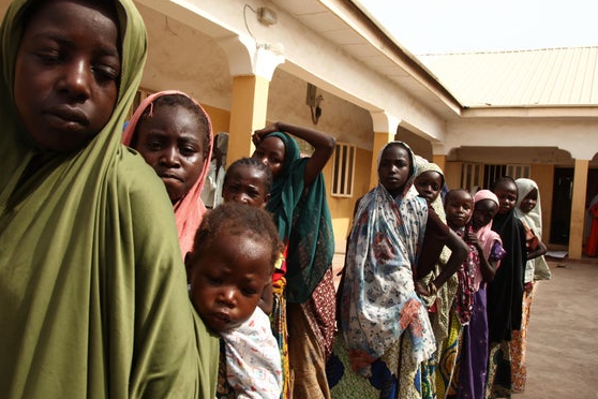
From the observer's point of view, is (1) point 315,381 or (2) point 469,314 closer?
(1) point 315,381

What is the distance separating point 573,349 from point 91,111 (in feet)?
20.9

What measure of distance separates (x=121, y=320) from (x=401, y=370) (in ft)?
7.64

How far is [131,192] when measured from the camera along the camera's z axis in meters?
0.86

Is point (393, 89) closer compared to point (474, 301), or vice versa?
point (474, 301)

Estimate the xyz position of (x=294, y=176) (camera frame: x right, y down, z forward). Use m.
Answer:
(-0.02, -0.10, 2.41)

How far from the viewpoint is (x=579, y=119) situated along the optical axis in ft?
43.6

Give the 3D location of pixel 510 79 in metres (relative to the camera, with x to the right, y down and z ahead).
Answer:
(6.38, -3.60, 16.36)

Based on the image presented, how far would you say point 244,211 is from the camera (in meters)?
1.48

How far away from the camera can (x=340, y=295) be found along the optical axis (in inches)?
117

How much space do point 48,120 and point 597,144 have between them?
14650 millimetres

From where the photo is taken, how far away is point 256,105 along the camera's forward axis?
5.68 metres

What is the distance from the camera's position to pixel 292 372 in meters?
2.37

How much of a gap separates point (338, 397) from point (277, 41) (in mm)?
4186

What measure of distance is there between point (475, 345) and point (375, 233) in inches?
60.1

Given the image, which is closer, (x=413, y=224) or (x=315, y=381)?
(x=315, y=381)

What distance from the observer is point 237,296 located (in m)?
1.29

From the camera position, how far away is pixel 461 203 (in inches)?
148

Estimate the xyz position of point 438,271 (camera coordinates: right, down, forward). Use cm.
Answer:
(91, 48, 347)

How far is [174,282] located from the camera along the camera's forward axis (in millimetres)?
862

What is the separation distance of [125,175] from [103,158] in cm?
5

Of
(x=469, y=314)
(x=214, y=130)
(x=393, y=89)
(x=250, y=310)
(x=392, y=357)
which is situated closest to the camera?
(x=250, y=310)

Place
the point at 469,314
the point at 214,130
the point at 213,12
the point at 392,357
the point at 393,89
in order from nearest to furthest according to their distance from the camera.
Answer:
the point at 392,357, the point at 469,314, the point at 213,12, the point at 214,130, the point at 393,89
